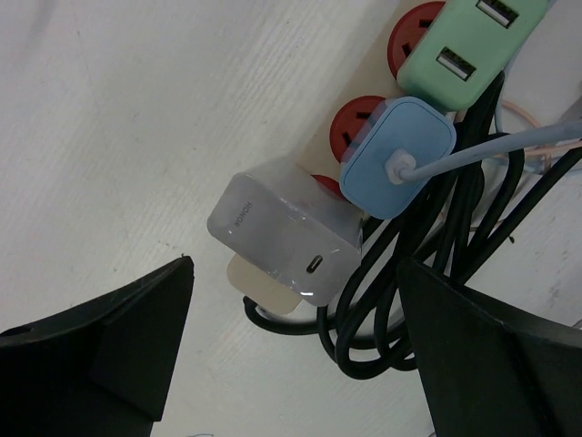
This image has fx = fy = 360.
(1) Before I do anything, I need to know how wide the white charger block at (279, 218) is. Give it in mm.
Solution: 54 mm
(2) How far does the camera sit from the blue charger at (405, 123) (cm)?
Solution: 12.3 cm
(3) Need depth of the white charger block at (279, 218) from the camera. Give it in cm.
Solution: 12.8 cm
